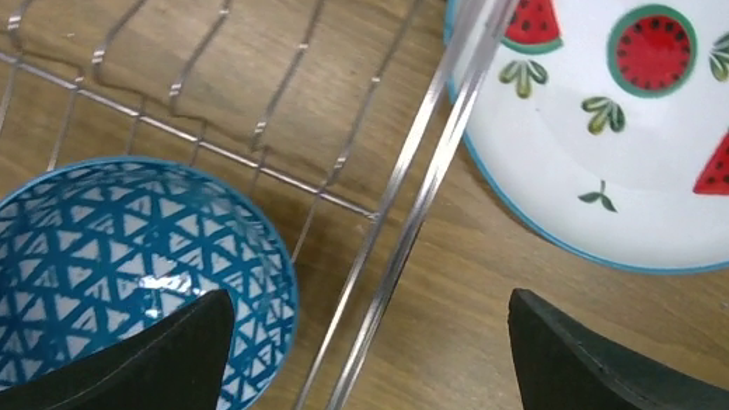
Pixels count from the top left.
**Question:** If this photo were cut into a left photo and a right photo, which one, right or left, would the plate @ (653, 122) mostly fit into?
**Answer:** right

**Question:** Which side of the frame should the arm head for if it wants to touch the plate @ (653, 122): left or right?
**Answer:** right

